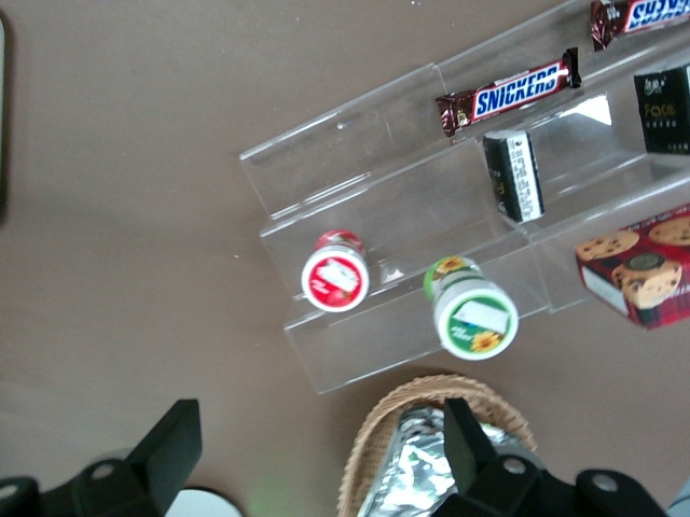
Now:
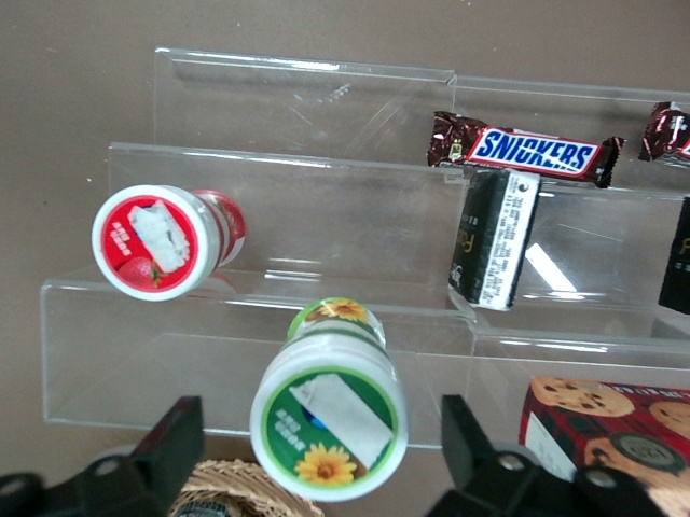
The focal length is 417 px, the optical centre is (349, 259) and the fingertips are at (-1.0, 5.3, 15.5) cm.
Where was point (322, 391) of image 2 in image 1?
[468, 310]
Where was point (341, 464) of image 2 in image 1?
[491, 337]
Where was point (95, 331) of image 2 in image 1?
[322, 338]
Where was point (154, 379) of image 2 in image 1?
[363, 348]
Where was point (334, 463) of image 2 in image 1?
[488, 338]
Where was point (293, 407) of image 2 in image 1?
[458, 323]
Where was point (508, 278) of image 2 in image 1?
[534, 198]
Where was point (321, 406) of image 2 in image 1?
[470, 317]
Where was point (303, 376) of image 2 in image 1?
[456, 308]
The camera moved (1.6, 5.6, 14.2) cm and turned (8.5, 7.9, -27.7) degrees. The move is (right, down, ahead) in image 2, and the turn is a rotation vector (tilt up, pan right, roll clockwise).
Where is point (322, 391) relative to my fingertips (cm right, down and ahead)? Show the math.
Match in image 1: (468, 310)
Lens distortion: small
Without the rotation = (468, 310) rotated by (-8.5, -7.9, 27.7) degrees = (361, 407)
Parallax in x = 361 - 322 = 39 px
Pixels from centre = 361 - 349 = 12 px
Depth = (focal length × move right - pixels from centre × move ahead) / parallax = (417 × 1.6 - 12 × 14.2) / 39 = (667.2 - 170.4) / 39 = 496.8 / 39 = 12.7 cm
Right of the camera = (x - centre x) × depth / focal length = (322 - 349) × 12.7 / 417 = -0.8 cm
Down from the camera = (y - centre y) × depth / focal length = (391 - 259) × 12.7 / 417 = 4.0 cm
Offset = (right, down, depth) - fingertips = (-0.8, 4.0, 12.7) - (-1.0, 5.3, 15.5) = (0.2, -1.3, -2.8) cm
Between the fingers? maybe
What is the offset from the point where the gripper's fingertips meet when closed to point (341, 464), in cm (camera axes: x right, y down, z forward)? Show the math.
Match in image 1: (491, 337)
Lens distortion: small
Without the rotation = (491, 337) rotated by (-8.5, -7.9, 27.7) degrees = (369, 443)
Parallax in x = 369 - 341 = 28 px
Pixels from centre = 369 - 349 = 20 px
Depth = (focal length × move right - pixels from centre × move ahead) / parallax = (417 × 1.6 - 20 × 14.2) / 28 = (667.2 - 284) / 28 = 383.2 / 28 = 13.7 cm
Right of the camera = (x - centre x) × depth / focal length = (341 - 349) × 13.7 / 417 = -0.3 cm
Down from the camera = (y - centre y) × depth / focal length = (464 - 259) × 13.7 / 417 = 6.7 cm
Offset = (right, down, depth) - fingertips = (-0.3, 6.7, 13.7) - (-1.0, 5.3, 15.5) = (0.7, 1.4, -1.8) cm
Between the fingers? maybe
